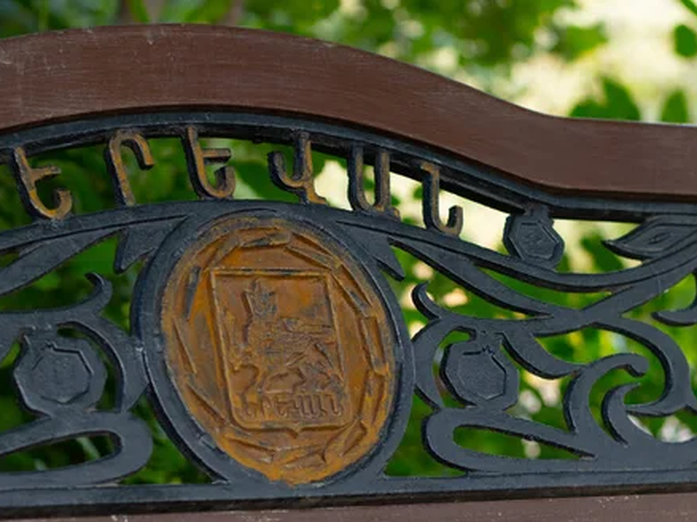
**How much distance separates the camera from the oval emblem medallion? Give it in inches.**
44.4

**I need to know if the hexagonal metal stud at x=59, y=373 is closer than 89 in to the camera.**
Yes.

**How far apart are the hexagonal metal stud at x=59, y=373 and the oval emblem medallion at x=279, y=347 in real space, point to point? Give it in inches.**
4.9

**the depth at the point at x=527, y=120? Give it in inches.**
49.1

